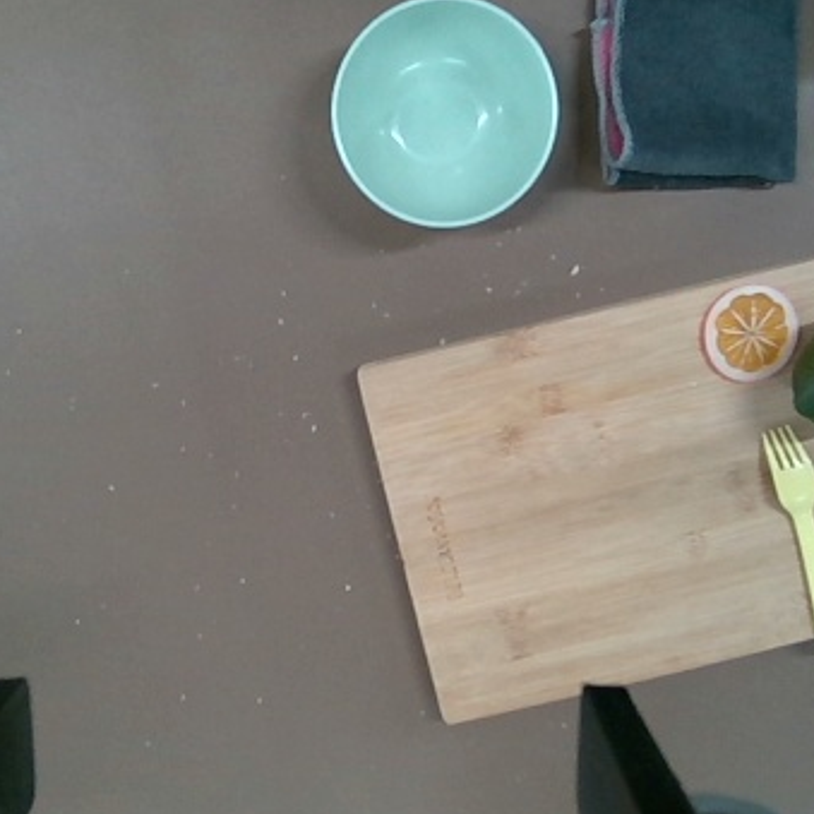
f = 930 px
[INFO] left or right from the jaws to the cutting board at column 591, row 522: Right
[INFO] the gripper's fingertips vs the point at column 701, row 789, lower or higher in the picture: Higher
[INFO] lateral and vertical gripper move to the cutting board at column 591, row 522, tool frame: 5.8 in to the right, then 3.2 in down
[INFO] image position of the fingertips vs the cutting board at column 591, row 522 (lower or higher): Lower
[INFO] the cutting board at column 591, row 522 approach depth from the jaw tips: 15.7 in
